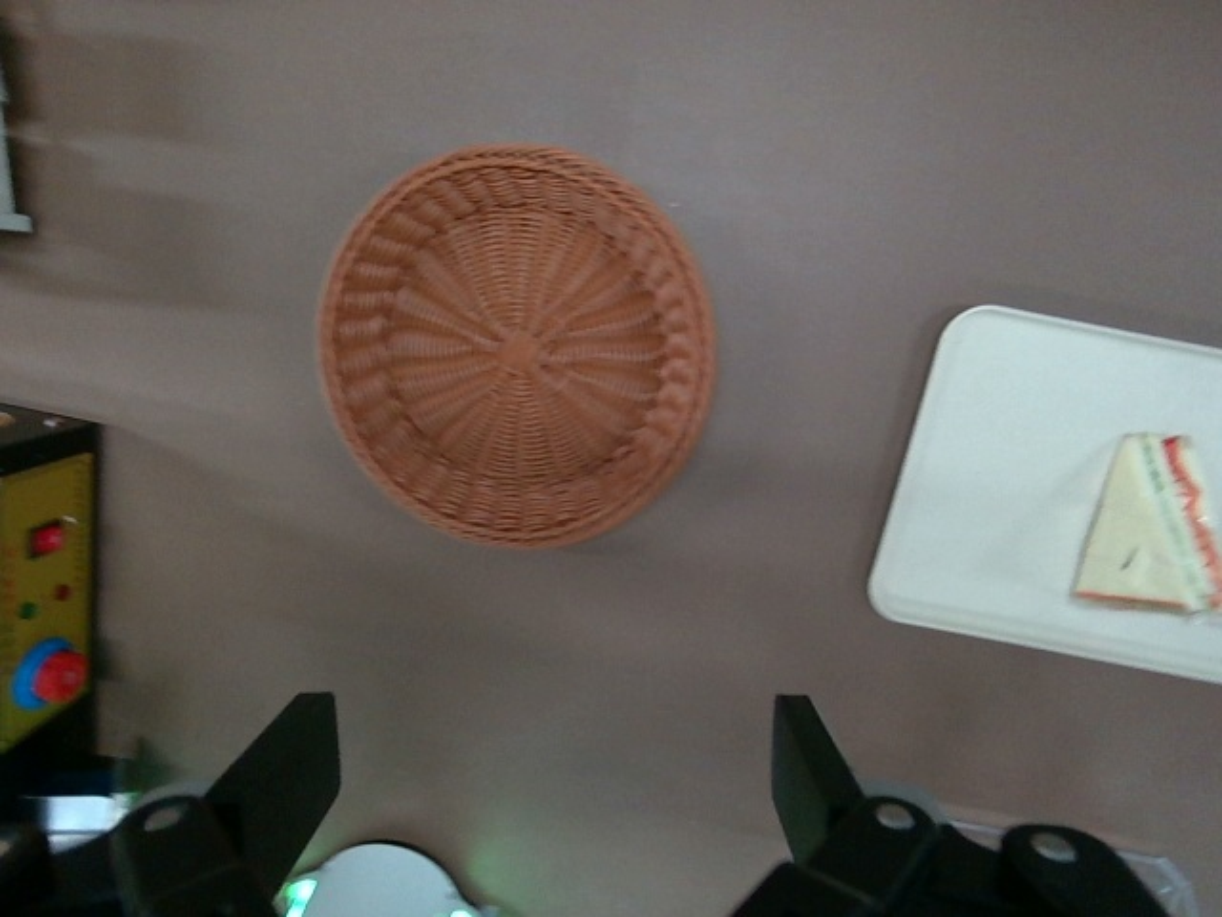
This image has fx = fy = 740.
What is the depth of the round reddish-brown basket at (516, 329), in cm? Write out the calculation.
Physical size ~ 28.9 cm
Opposite edges: (517, 146), (517, 545)
Size in the image = 545 - 146 = 399 px
Distance = focal length * physical size / size in the image = 740 * 28.9 / 399 = 53.6 cm
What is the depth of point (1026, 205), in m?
0.55
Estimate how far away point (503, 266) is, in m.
0.57
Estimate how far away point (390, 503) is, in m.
0.63
